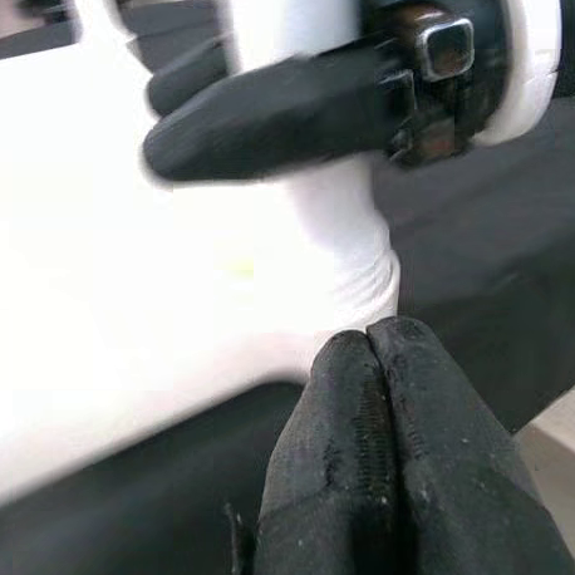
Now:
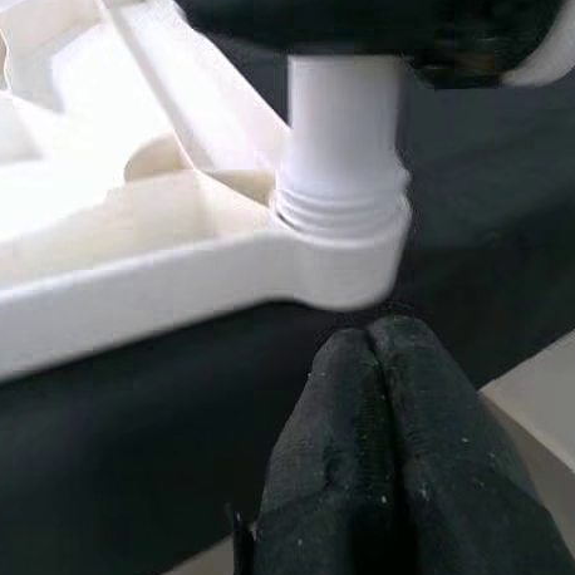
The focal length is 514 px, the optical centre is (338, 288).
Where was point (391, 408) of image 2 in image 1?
on the gripper
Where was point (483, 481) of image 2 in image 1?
on the gripper
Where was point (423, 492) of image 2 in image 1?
on the gripper
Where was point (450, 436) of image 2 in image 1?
on the gripper
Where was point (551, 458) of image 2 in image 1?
out of view
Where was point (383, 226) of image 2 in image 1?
moved
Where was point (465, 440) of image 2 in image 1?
on the gripper
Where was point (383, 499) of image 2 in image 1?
on the gripper
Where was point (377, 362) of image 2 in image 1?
on the gripper
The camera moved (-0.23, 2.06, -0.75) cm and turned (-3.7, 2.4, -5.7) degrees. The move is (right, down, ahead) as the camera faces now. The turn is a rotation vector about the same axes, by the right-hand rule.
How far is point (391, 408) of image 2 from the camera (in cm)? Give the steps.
In image 1: it moves with the camera, so can't triangulate
Depth: about 7.1 cm
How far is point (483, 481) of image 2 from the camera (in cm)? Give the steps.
In image 1: it moves with the camera, so can't triangulate
Depth: about 5.8 cm
